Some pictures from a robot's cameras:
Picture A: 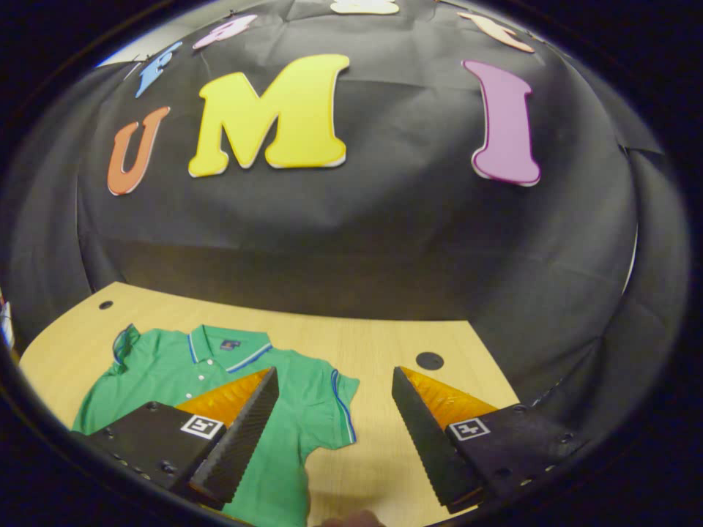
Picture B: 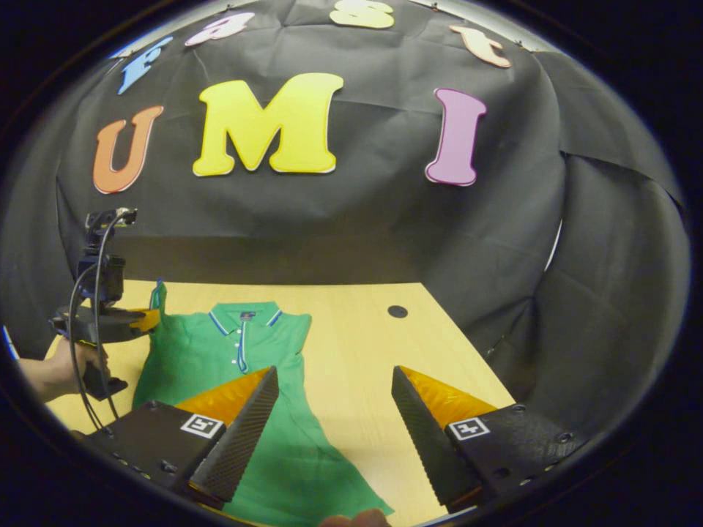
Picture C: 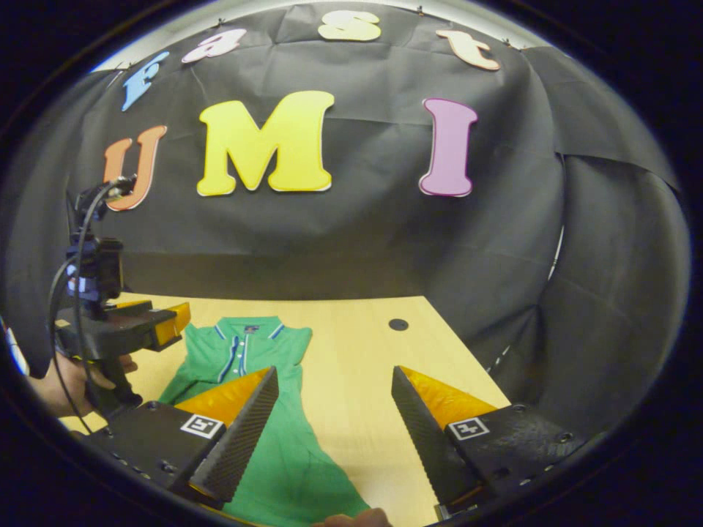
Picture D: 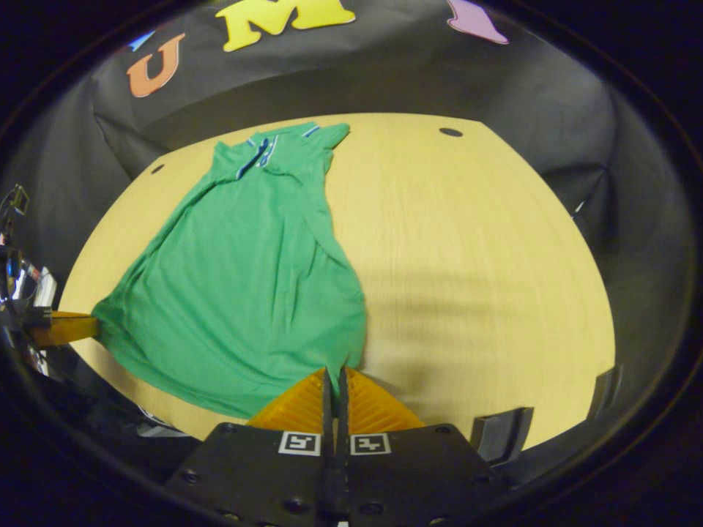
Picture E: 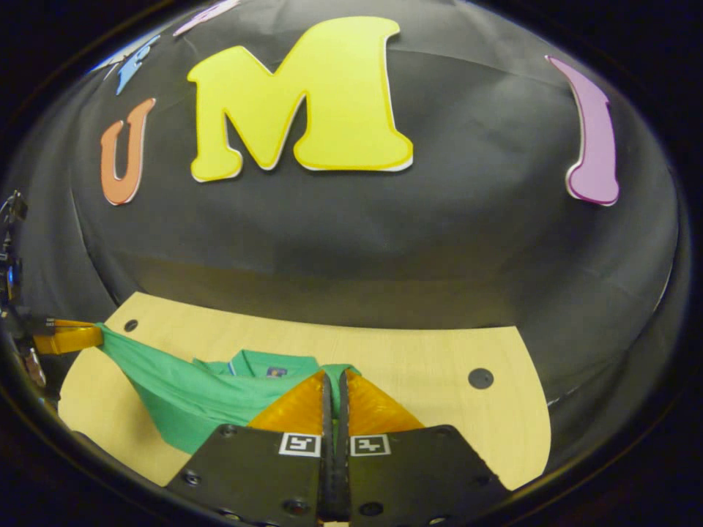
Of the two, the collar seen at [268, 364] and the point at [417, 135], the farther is the collar seen at [268, 364].
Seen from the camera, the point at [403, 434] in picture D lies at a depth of 63 mm.
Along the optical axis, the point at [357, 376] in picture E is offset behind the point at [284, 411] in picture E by 44 mm.
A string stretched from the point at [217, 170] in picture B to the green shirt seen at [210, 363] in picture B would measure 473 mm.
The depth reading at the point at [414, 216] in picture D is 268 mm.
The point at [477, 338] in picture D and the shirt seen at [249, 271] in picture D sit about 241 mm from each other.
